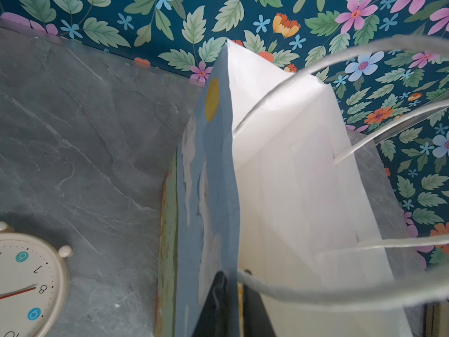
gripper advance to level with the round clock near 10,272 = 0.089 meters
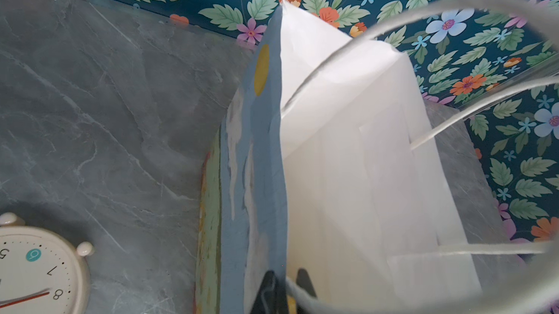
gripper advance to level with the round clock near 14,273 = 0.092 meters
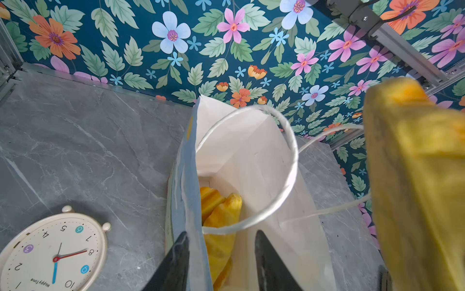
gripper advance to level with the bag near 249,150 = 0.183 meters
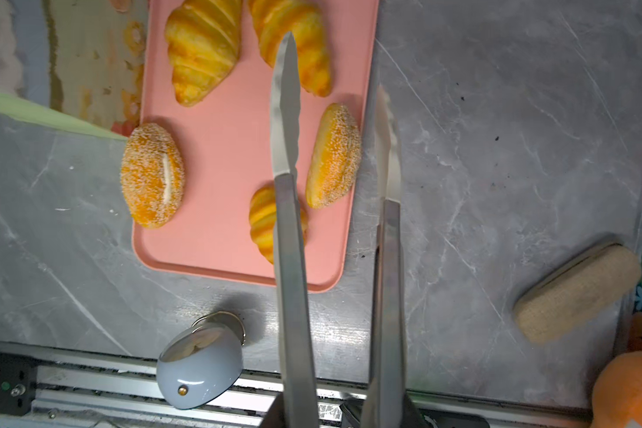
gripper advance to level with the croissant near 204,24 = 0.321 meters
